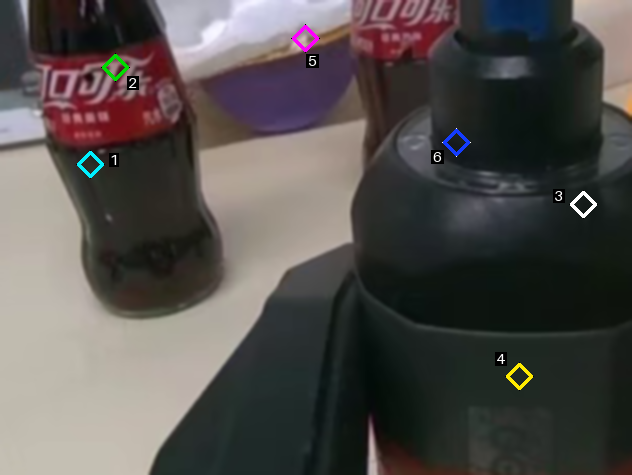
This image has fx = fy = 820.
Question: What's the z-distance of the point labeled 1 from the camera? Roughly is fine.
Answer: It's roughly 0.32 meters from the lens.

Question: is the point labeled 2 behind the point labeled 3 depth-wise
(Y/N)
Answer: Y.

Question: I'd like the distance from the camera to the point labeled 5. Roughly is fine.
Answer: It's roughly 0.45 meters from the lens.

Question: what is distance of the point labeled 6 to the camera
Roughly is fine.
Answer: It's 0.08 meters away.

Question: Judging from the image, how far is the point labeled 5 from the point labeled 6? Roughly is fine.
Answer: 0.39 meters

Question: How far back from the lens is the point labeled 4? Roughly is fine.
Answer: 0.08 meters from the camera.

